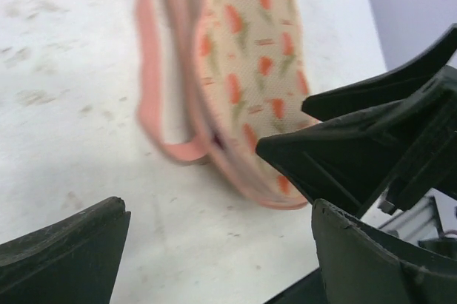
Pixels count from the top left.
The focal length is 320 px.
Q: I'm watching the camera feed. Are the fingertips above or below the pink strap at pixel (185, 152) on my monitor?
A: Below
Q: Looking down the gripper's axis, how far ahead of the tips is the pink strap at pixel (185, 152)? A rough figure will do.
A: ~12 centimetres
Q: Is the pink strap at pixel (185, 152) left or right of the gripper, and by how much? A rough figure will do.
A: Left 4 centimetres
